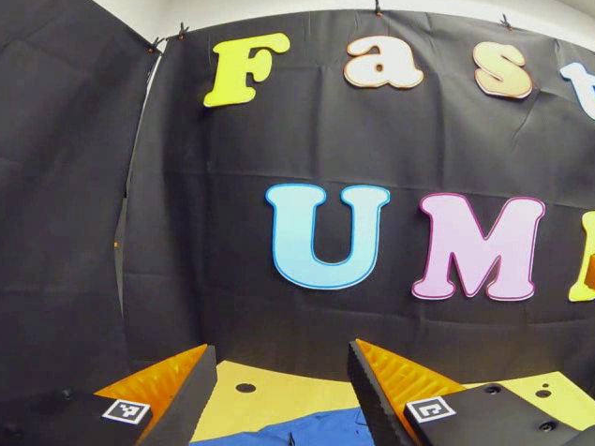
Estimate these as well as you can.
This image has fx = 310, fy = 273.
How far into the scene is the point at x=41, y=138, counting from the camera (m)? 0.565 m
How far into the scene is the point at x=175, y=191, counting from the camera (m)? 0.928 m
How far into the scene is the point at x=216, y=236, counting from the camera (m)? 0.886 m
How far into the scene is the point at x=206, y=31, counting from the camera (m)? 0.996 m
